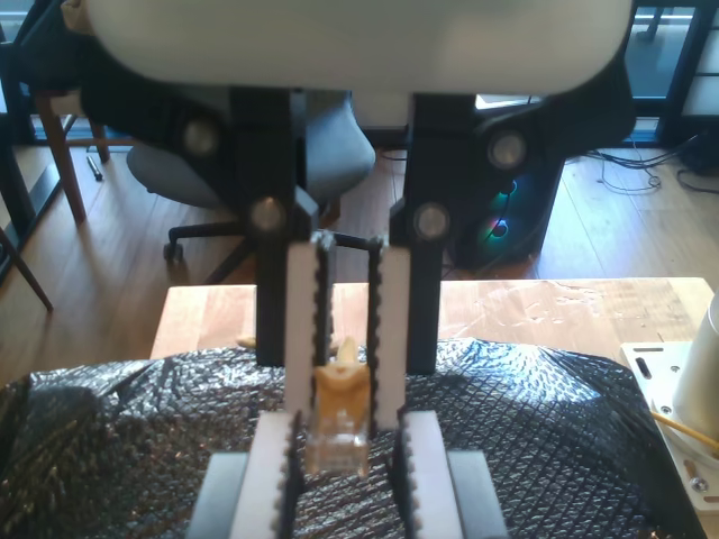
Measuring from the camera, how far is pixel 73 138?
2258 mm

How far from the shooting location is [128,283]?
6.348ft

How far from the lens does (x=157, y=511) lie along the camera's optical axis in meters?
0.462

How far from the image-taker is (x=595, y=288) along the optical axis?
762mm

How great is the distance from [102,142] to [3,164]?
30.1cm

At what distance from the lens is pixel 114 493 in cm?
47.3

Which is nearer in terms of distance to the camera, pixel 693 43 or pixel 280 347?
pixel 280 347

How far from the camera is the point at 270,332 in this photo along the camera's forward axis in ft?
0.486

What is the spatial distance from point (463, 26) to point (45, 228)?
7.384 feet

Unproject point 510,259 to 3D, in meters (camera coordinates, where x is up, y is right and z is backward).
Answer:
(0.043, 0.438, -2.005)

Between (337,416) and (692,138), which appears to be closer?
(337,416)

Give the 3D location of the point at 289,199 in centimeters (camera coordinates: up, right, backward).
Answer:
(1.5, -1.4, -13.7)

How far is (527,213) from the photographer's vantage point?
6.160 feet

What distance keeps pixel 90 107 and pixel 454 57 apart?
72 millimetres

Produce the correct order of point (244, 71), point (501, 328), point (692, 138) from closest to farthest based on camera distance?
point (244, 71) < point (501, 328) < point (692, 138)

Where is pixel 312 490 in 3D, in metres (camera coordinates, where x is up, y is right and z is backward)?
(-0.147, -0.033, -0.469)

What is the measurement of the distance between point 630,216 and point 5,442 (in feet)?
6.730

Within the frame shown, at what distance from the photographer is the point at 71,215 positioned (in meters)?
2.175

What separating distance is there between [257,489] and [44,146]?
268.0cm

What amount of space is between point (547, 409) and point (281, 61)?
1.523ft

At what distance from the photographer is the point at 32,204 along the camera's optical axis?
215.6 centimetres

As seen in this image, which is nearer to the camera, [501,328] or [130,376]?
[130,376]

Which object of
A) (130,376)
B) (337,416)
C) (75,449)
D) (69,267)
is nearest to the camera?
(337,416)
